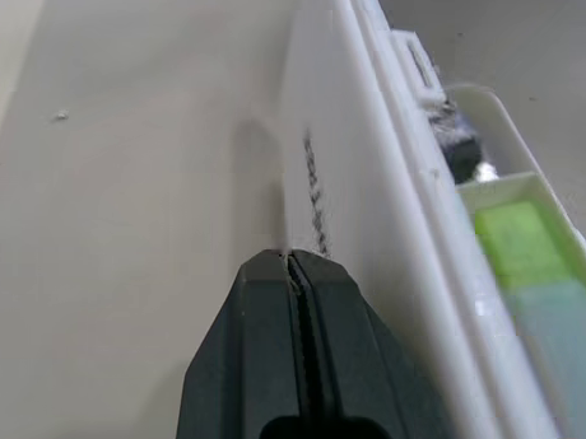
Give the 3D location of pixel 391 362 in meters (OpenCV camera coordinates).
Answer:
(0.013, 0.019, 0.069)

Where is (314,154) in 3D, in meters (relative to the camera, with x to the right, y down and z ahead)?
(0.006, -0.019, 0.151)

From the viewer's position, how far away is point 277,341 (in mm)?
66

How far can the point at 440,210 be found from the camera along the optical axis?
3.50 inches

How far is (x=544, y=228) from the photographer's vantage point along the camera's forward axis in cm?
17.0

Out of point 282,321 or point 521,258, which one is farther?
point 521,258

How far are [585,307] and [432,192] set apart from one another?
9.1cm

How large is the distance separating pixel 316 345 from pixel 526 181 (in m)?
0.141

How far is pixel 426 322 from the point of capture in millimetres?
79

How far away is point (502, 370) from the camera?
0.072m

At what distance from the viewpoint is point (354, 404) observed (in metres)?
0.061

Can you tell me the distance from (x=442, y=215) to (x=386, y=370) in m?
0.032

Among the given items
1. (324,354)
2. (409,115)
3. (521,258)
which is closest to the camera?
(324,354)

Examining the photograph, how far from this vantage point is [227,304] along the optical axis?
0.075 meters

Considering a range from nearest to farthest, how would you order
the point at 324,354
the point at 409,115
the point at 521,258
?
the point at 324,354 → the point at 409,115 → the point at 521,258

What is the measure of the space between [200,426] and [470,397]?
3.8 centimetres

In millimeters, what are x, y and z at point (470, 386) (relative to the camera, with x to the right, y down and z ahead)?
(25, 23, 72)

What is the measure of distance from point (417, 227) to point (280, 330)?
0.033 meters

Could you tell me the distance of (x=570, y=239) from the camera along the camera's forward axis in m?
0.167

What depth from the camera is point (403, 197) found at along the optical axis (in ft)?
0.302

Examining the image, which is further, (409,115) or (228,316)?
(409,115)

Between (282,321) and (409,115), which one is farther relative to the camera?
(409,115)

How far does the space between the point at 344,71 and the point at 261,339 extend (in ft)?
0.267
